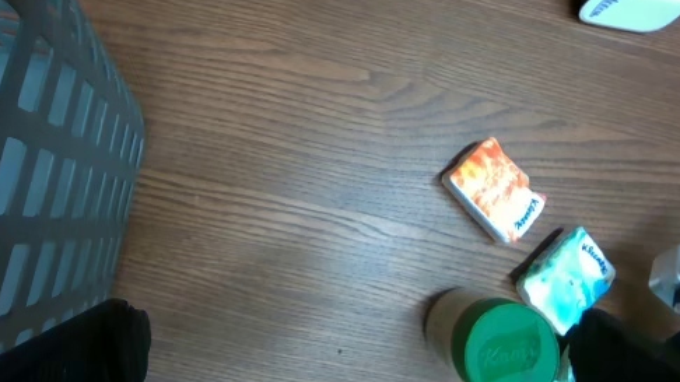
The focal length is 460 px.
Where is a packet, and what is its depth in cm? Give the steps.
Position in the image: (487, 184)
Opposite edges: (465, 157), (528, 227)
Apparent size = √((528 - 465)² + (227 - 157)²) = 94 px
Real size ≈ 7.5 cm
Distance = focal length · real size / apparent size = 460 · 7.5 / 94 = 36.7 cm
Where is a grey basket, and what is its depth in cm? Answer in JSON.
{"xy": [24, 125], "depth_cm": 15.6}
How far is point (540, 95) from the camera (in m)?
0.417
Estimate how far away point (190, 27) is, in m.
0.381
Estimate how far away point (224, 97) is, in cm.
37.6
